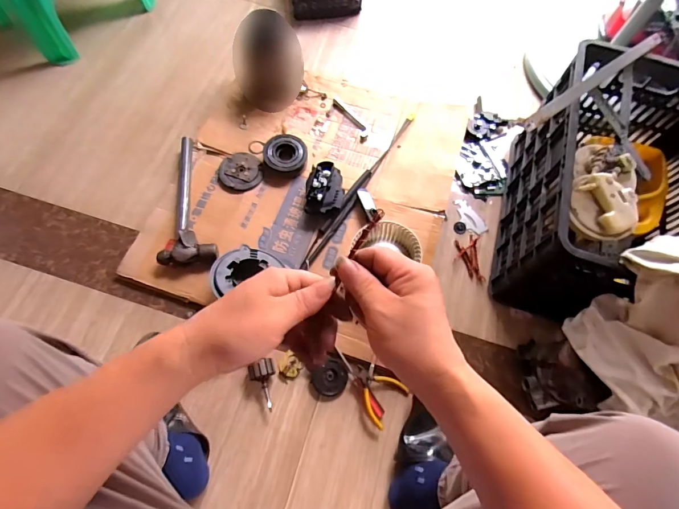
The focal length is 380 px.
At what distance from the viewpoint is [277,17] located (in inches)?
36.90

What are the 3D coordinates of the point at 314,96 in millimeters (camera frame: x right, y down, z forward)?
(-68, -431, 1031)

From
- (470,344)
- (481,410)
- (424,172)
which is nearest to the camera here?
(481,410)

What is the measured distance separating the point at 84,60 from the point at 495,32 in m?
1.235

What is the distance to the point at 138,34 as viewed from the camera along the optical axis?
1142 millimetres

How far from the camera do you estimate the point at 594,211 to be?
24.75 inches

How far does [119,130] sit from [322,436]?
89.2cm

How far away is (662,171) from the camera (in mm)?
851

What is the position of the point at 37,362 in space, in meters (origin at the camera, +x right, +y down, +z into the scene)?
(-0.268, 0.096, 0.335)

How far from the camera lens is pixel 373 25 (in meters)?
1.185

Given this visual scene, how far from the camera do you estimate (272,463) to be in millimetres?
692

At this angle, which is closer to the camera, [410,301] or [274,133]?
[410,301]

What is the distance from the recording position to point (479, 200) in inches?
36.70

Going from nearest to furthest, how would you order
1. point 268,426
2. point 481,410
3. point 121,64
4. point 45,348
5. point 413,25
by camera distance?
point 481,410 < point 45,348 < point 268,426 < point 121,64 < point 413,25

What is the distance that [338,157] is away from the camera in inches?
37.45

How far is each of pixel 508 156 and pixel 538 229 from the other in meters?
0.380

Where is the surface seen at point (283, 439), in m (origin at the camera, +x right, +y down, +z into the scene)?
(-0.105, 0.347, 0.708)

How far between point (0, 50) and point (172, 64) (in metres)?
0.532

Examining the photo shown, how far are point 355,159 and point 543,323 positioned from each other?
567mm

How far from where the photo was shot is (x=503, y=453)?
0.834 feet

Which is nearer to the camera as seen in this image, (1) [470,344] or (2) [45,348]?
(2) [45,348]

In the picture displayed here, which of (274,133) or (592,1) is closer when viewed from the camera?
(274,133)

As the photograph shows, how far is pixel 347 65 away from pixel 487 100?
0.407m
